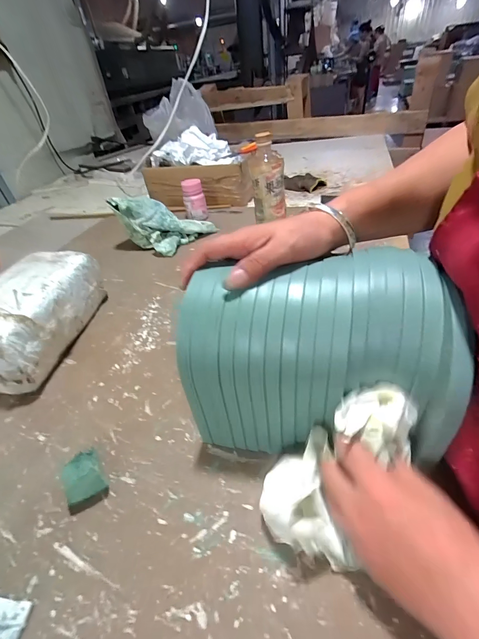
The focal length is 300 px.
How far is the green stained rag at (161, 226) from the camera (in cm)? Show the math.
Edges: (106, 200), (197, 238)
Real size ≈ 23.6 cm
Size in the image = sqrt((197 - 106)^2 + (238 - 200)^2) = 99 px
Distance from the camera = focal length * real size / size in the image = 300 * 23.6 / 99 = 71.5 cm
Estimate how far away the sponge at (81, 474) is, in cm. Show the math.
Edges: (75, 454), (91, 498)
Real size ≈ 4.7 cm
Size in the image = sqrt((91 - 75)^2 + (498 - 454)^2) = 47 px
Distance from the camera = focal length * real size / size in the image = 300 * 4.7 / 47 = 30.0 cm
